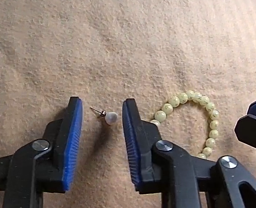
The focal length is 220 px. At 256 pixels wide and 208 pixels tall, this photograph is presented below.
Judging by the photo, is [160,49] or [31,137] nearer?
[31,137]

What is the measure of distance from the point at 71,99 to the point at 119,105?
36 millimetres

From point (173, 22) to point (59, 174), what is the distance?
5.82 inches

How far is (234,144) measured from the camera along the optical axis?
0.17 meters

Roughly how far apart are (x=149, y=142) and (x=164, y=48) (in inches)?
3.69

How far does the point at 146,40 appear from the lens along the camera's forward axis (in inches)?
6.19

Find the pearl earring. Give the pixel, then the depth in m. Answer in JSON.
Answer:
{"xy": [108, 117], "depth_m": 0.136}

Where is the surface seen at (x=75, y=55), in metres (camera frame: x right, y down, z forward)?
(-0.034, -0.032, 0.136)

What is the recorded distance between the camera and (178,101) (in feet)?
0.51

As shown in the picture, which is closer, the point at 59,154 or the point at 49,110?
the point at 59,154

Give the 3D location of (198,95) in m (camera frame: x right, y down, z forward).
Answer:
(0.054, -0.005, 0.162)

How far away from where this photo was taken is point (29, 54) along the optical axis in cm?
12.5

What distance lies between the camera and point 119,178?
13.5 cm

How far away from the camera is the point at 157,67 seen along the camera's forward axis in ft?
0.52

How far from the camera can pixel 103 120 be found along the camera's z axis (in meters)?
0.14

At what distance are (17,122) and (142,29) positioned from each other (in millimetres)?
111

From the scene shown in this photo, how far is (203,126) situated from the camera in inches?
6.41

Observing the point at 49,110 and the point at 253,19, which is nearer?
the point at 49,110
